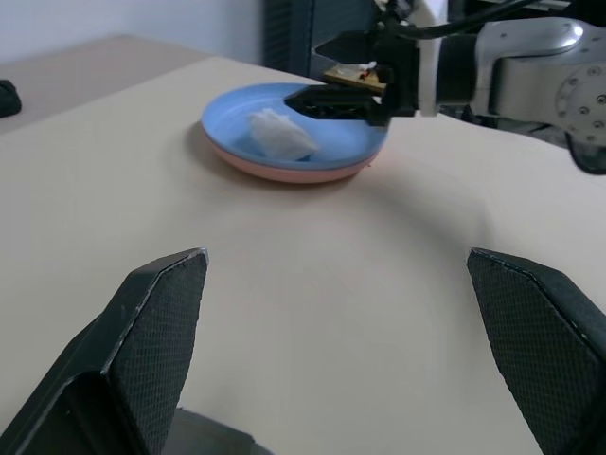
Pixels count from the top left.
Which has the larger distance to the camera, the spot at pixel (156, 314) or the salmon pink plate at (283, 174)?
a. the salmon pink plate at (283, 174)
b. the spot at pixel (156, 314)
a
If you measured from the camera, would the spot at pixel (572, 124) or the spot at pixel (546, 362) be closer?
a. the spot at pixel (572, 124)
b. the spot at pixel (546, 362)
b
How far is the salmon pink plate at (283, 174) away from the spot at pixel (364, 134)?
a. 0.133 meters
b. 1.223 meters
c. 0.584 meters
d. 0.279 meters
a
Between the spot at pixel (572, 124) and the spot at pixel (156, 314), how far is it?
a. 0.164 meters
b. 0.275 meters
b
camera to the spot at pixel (172, 136) distance pls
a. 0.594 meters
b. 0.281 meters
c. 0.408 meters
d. 0.863 meters
c
Please tell me the depth of the spot at pixel (364, 134) as seen from the camera.
a. 0.179 meters
b. 0.410 meters
c. 0.619 meters
d. 0.271 meters
b
The spot at pixel (338, 54) is how far from the camera?
a. 0.190 meters
b. 0.349 meters
b
